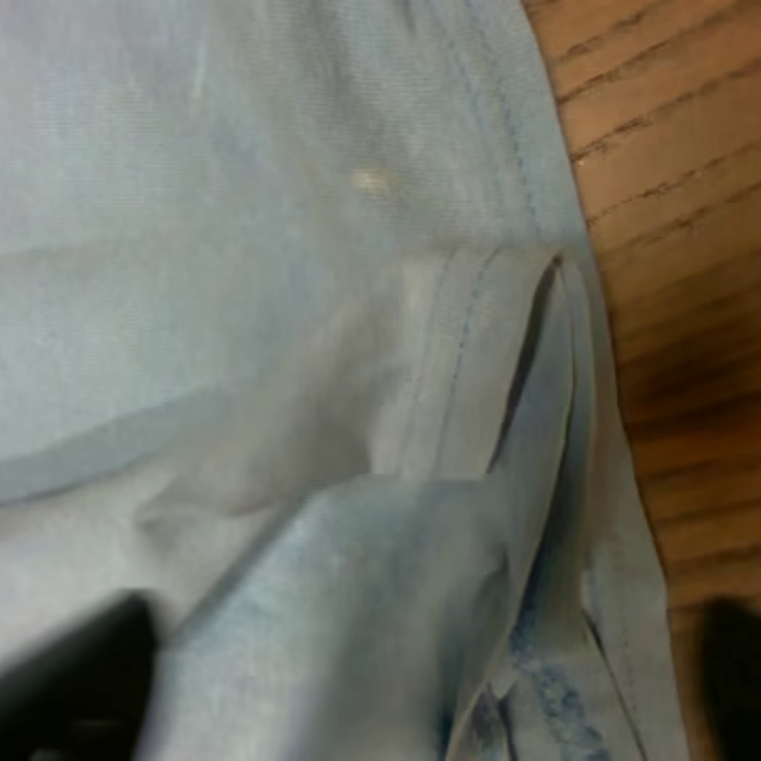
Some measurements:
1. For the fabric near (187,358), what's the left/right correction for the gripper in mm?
left by 54
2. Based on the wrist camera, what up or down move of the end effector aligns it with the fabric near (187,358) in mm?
up by 12
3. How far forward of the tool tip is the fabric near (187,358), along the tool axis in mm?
69
